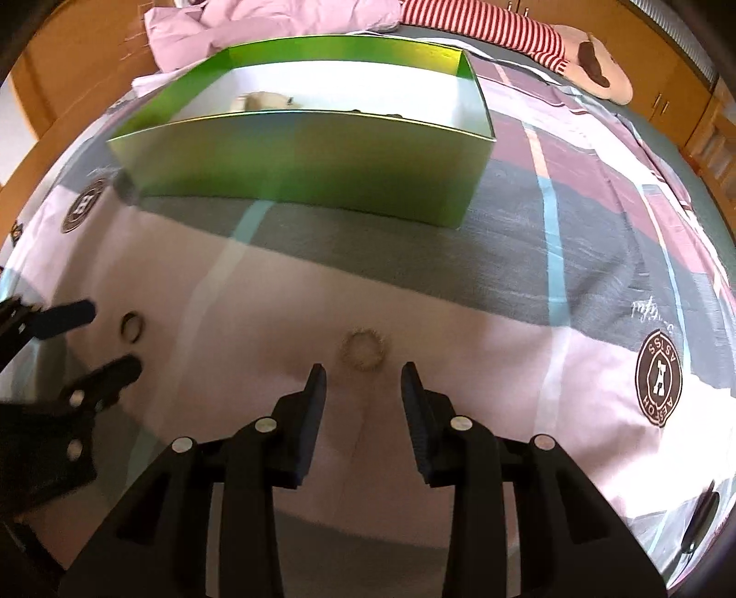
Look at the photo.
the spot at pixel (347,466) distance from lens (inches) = 5
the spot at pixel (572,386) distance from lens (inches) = 5
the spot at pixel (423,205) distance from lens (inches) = 6
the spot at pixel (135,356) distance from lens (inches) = 5
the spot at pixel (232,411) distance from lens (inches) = 5
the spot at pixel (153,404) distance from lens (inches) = 5
